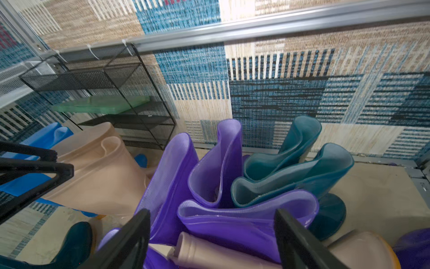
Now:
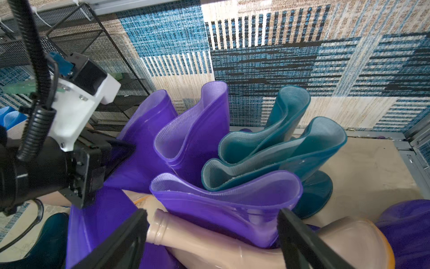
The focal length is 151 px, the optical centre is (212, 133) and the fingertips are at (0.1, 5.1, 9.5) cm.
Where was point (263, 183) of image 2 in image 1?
[284, 200]
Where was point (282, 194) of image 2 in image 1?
[300, 210]
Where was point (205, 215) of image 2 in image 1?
[230, 235]
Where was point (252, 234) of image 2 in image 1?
[273, 249]
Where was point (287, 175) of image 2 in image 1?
[305, 194]
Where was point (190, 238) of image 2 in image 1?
[217, 259]
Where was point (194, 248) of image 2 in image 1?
[220, 267]
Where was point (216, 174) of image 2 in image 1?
[242, 189]
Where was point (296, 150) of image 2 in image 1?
[310, 172]
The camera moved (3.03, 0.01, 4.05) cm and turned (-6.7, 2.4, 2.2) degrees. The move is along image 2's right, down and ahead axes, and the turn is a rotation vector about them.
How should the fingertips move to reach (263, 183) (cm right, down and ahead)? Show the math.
Match in image 1: (284, 200)
Lens distortion: small, but non-square pixels can throw off triangulation
Depth: about 15.3 cm
Right of the camera: about 5.2 cm
Down from the camera: about 4.7 cm
From the fingertips = (right, down, depth) - fingertips = (5.2, 4.7, 15.3) - (0.1, 5.1, 9.5) = (5.1, -0.4, 5.8) cm
Would closing now pinch that exact spot? no
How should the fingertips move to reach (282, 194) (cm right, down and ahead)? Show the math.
Match in image 1: (300, 210)
Lens distortion: small, but non-square pixels can throw off triangulation
Depth: about 14.5 cm
Right of the camera: about 6.7 cm
Down from the camera: about 5.5 cm
From the fingertips = (right, down, depth) - fingertips = (6.7, 5.5, 14.5) - (0.1, 5.1, 9.5) = (6.6, 0.4, 5.0) cm
Would closing now pinch that exact spot? no
